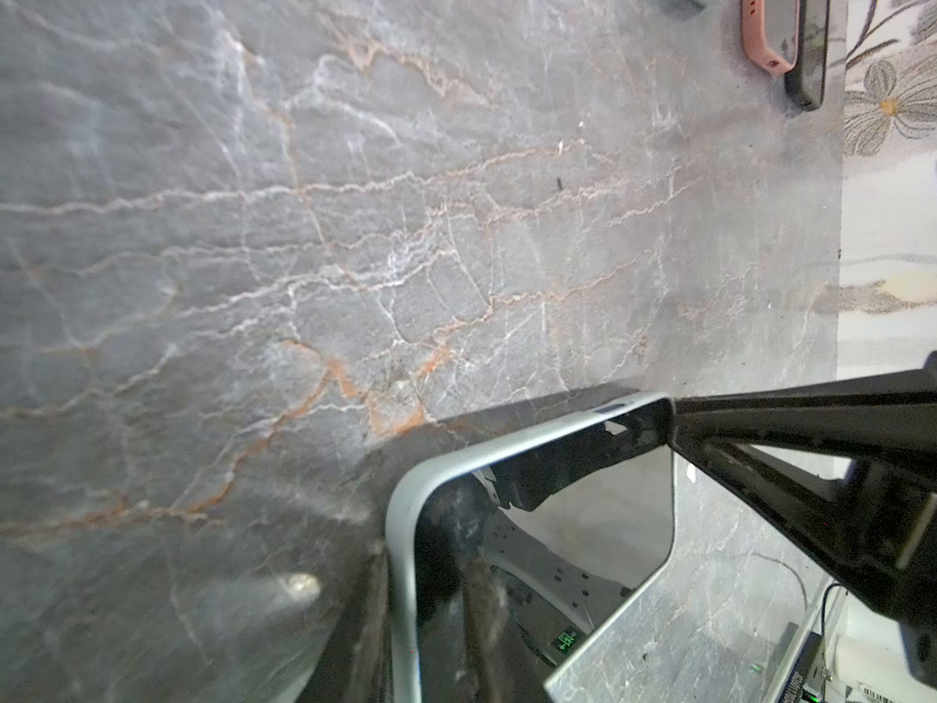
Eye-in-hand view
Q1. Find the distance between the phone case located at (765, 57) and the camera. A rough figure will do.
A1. 25 centimetres

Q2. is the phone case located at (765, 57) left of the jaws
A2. No

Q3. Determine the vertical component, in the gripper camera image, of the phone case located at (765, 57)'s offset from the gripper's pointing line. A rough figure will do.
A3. Up by 13 centimetres

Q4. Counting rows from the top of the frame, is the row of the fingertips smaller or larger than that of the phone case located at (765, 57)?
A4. Larger

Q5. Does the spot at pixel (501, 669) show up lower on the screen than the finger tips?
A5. Yes

